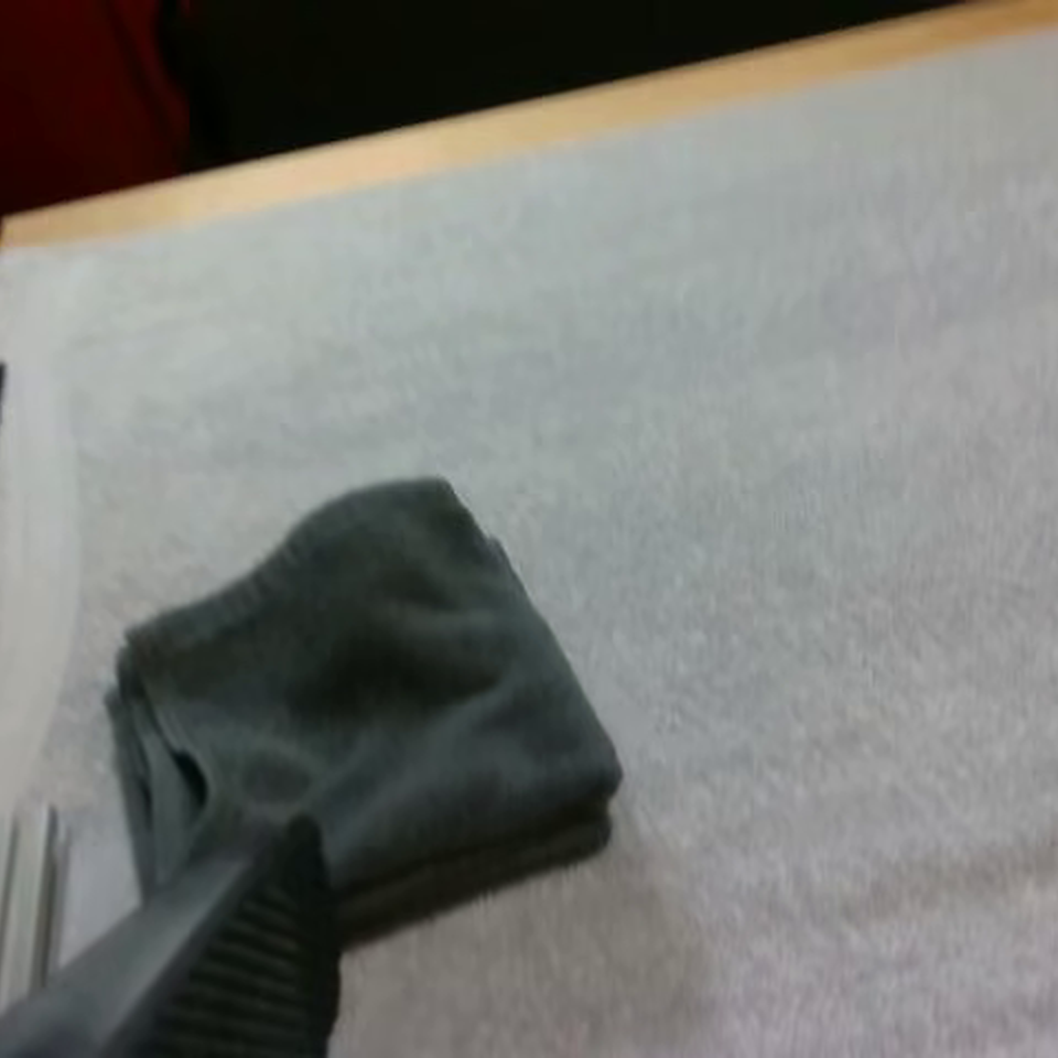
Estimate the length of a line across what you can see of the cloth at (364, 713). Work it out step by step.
Physical span ~ 15.6 cm
Edges: (129, 801), (557, 642)
Span in pixels = sqrt((557 - 129)**2 + (801 - 642)**2) = 457 px
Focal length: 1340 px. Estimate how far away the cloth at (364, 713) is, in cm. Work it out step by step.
Depth = focal length * physical span / span in pixels = 1340 * 15.6 / 457 = 45.7 cm
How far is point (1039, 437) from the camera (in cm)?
55.2
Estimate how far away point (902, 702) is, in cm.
46.9
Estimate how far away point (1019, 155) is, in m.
0.70
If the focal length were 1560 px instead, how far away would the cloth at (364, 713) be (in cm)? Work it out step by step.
Depth = focal length * physical span / span in pixels = 1560 * 15.6 / 457 = 53.3 cm
